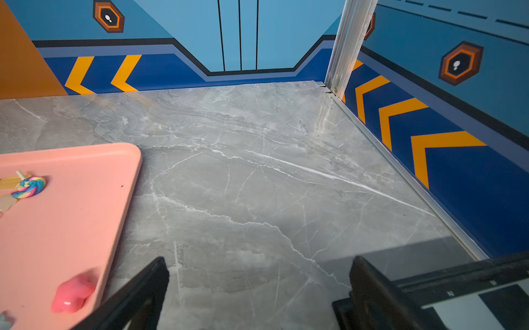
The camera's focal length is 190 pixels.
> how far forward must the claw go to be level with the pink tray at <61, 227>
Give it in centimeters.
6.9 cm
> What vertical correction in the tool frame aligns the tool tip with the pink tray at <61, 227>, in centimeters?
4.6 cm down
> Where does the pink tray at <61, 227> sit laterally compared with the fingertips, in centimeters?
19.1 cm left
